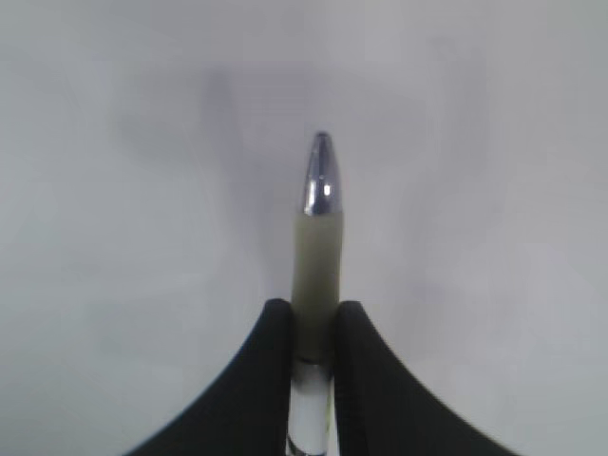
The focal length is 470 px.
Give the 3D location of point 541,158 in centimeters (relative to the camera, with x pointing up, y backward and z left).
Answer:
(1.6, -14.0, -7.1)

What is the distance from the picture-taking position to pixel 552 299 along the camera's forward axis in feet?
0.543

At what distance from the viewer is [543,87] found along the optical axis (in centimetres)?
13.0

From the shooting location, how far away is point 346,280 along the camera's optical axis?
0.516 feet

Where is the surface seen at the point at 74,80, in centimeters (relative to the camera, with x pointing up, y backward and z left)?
(3.5, -12.4, 6.0)

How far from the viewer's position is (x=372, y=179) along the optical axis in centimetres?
14.1

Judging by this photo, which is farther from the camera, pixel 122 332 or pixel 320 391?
pixel 122 332

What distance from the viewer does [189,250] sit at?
14.9cm

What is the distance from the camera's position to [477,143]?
13.7cm

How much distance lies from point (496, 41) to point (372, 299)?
3.48 inches

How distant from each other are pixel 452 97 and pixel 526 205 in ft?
0.146

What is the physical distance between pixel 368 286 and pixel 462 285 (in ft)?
0.106

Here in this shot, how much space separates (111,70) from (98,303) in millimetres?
78

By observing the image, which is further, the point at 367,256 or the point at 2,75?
the point at 367,256

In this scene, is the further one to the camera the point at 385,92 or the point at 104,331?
the point at 104,331

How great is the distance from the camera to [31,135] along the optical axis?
0.130 metres

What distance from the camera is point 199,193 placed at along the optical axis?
0.461 feet

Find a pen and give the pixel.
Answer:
(317, 256)
